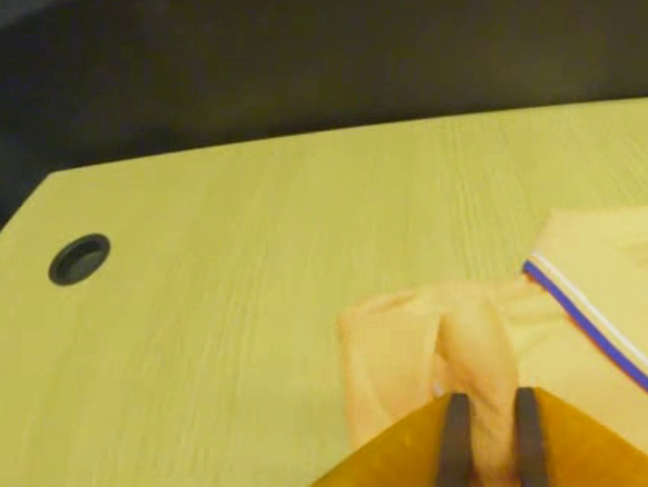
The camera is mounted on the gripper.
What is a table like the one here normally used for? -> Working at or putting things on
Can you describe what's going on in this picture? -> A gripper with orange-yellow sides and dark fingertips is over a pale orange piece of fabric with a blue and white stripe, lying on a light wood-grain table against a dark background.
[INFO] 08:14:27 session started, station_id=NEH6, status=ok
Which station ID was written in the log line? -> The station ID in the log line is NEH6.
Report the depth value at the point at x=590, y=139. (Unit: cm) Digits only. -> 28.8
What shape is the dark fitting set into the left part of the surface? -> It looks like an oval ring with a recessed center.
